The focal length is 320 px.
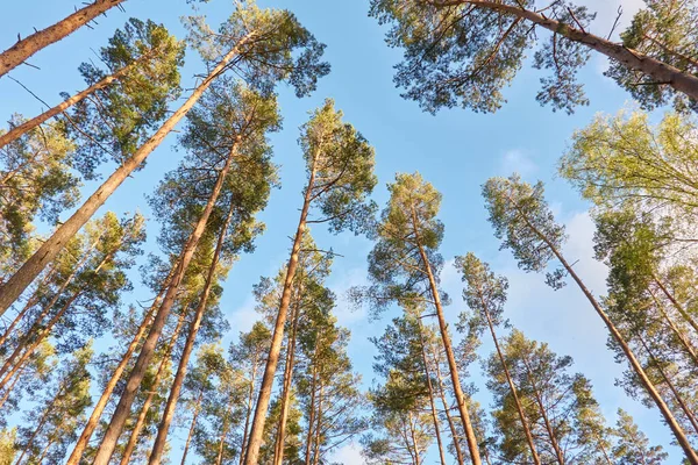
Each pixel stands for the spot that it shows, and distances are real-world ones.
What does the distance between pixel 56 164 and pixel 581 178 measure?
851 inches

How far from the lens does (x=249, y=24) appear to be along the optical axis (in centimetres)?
1174

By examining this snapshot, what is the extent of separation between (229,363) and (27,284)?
579 inches

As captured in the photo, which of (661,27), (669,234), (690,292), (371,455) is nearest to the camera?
(661,27)

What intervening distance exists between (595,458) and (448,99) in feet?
68.0

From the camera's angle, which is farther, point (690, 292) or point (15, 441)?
point (15, 441)

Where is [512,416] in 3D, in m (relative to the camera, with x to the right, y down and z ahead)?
(8.76, 9.88, 17.20)

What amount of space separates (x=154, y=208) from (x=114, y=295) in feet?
20.9

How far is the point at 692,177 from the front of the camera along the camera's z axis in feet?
26.5

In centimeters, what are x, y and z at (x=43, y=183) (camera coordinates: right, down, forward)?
(-1269, -206, 1334)

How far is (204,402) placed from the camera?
1889 centimetres

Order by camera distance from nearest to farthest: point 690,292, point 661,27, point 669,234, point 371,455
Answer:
point 661,27 < point 669,234 < point 690,292 < point 371,455

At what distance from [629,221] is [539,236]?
3.66 meters

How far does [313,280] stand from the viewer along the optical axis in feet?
50.6

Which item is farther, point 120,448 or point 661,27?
point 120,448

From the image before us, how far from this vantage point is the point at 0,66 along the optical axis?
15.0ft

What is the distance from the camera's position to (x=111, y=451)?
5773 mm

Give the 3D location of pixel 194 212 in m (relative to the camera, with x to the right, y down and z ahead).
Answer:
(-5.99, -0.79, 12.48)

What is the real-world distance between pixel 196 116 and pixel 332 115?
5.15m

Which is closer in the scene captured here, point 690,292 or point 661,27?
point 661,27

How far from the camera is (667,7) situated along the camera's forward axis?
312 inches

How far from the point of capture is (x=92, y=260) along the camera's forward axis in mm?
16422

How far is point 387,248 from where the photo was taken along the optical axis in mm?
14125
